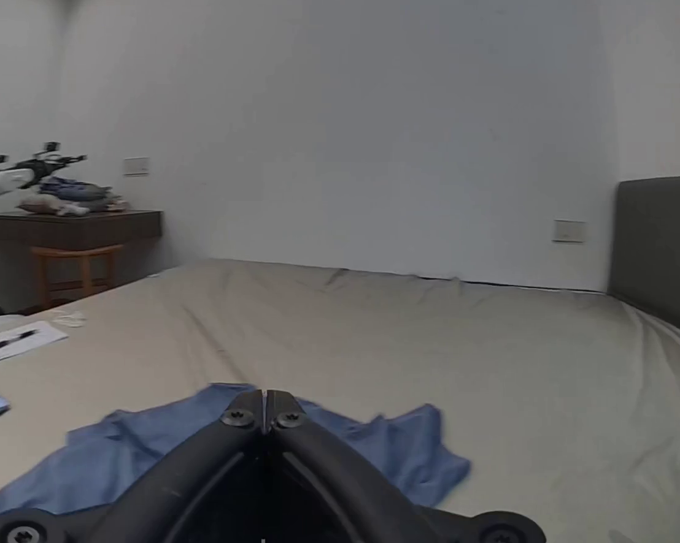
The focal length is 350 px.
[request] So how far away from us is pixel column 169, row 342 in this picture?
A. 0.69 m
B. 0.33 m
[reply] A.
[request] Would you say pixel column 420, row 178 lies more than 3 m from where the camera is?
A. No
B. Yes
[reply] A.
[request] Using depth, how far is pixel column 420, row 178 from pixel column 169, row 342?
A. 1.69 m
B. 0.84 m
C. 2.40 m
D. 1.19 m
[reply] D.
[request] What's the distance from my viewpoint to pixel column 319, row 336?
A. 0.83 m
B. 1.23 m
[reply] A.
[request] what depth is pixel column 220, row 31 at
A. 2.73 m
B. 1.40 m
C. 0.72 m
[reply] B.
